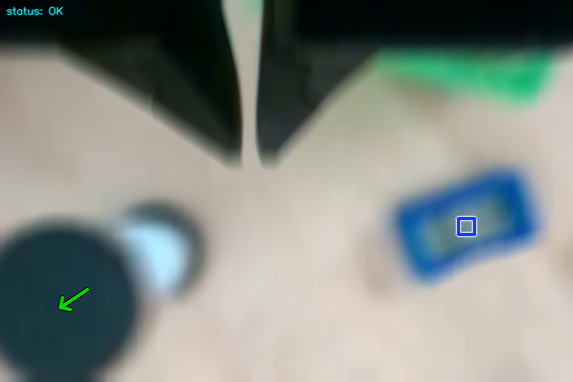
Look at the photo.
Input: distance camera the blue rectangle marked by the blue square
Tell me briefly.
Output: Estimated at 201 mm.
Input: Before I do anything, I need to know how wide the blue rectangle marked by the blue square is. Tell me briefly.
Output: It's about 34 mm across.
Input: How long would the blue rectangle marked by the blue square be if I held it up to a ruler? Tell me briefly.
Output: Around 64 mm, longest side.
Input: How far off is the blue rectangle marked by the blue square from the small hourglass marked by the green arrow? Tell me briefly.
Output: They're about 170 mm apart.
